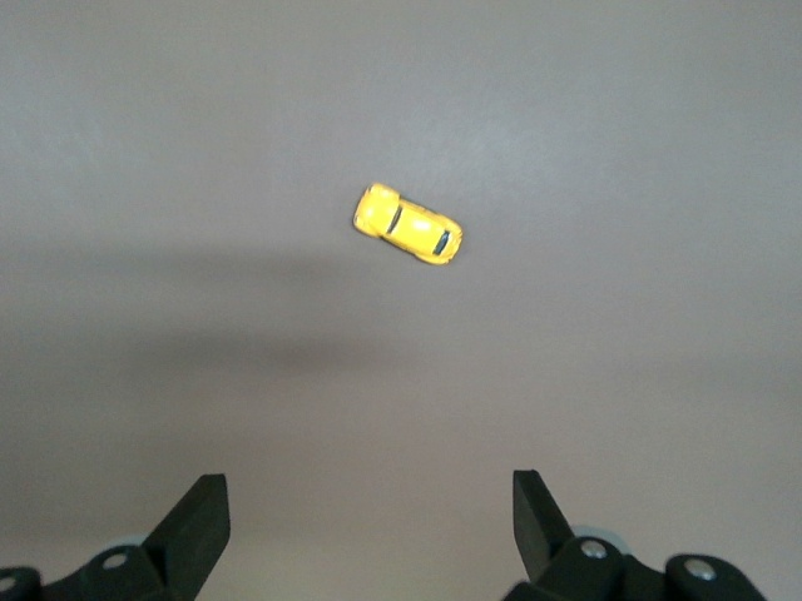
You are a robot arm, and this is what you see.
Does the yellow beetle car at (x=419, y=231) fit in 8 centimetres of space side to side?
yes
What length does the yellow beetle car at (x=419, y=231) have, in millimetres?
104 millimetres
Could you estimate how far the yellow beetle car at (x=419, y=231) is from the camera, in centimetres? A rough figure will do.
45 centimetres
